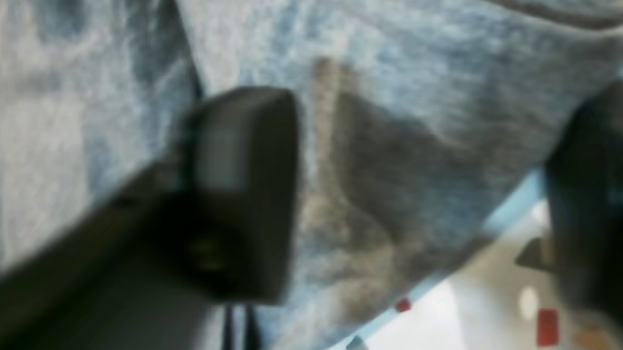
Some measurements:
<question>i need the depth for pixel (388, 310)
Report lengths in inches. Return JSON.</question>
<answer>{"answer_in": 5.3}</answer>
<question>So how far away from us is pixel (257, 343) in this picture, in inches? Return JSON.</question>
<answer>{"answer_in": 6.6}</answer>
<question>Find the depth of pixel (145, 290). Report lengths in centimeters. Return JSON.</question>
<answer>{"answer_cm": 8.0}</answer>
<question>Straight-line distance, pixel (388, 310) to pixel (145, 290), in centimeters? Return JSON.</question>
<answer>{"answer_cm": 7.5}</answer>
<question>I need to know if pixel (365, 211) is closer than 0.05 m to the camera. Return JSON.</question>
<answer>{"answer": false}</answer>
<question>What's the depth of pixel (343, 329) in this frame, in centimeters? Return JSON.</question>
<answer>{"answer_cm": 14.9}</answer>
